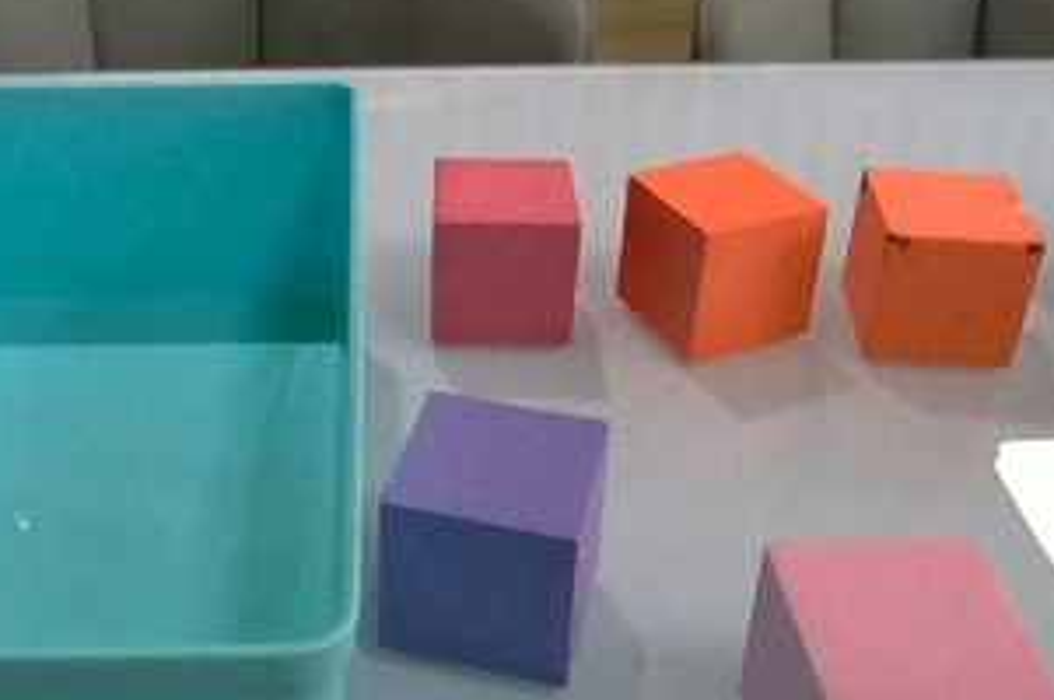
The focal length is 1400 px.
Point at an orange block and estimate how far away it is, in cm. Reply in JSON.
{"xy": [719, 236], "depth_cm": 54.0}
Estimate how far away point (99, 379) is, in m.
0.565
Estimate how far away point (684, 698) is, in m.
0.418
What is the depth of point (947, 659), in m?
0.343
